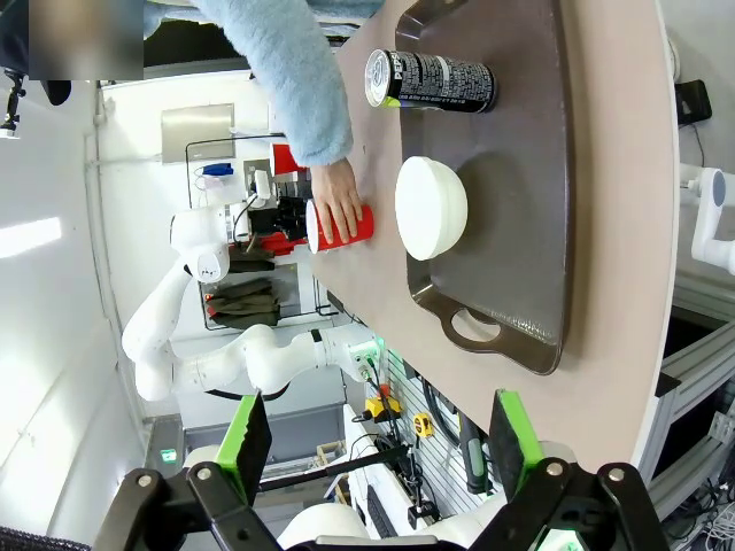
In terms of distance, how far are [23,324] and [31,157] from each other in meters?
1.257

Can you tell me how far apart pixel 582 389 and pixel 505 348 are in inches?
3.54

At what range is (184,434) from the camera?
15.742ft

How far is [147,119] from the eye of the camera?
12.284ft

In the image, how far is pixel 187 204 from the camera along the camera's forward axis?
409.5 centimetres

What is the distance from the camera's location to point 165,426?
4.770 meters

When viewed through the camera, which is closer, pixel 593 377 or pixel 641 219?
pixel 641 219

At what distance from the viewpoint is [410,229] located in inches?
17.91

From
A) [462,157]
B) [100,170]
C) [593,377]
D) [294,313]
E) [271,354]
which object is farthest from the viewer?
[294,313]

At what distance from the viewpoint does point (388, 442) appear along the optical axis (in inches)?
44.89

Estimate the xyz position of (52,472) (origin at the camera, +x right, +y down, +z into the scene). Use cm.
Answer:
(-230.8, 135.1, 213.5)

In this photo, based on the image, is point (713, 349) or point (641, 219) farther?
point (713, 349)

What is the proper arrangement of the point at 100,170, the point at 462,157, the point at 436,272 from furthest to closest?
the point at 100,170 → the point at 436,272 → the point at 462,157

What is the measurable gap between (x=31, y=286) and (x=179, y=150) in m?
2.193

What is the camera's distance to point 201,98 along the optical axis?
3884mm

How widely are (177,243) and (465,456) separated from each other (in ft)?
2.394

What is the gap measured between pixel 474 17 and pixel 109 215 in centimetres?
457.4

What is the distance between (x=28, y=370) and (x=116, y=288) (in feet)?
6.618

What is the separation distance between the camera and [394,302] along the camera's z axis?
695 millimetres

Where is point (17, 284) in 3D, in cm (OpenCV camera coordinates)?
(-245.6, -0.4, 213.1)

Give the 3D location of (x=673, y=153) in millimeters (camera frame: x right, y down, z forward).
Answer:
(190, -83, 206)

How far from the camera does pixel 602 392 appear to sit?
0.292m

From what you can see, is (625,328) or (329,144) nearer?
(625,328)
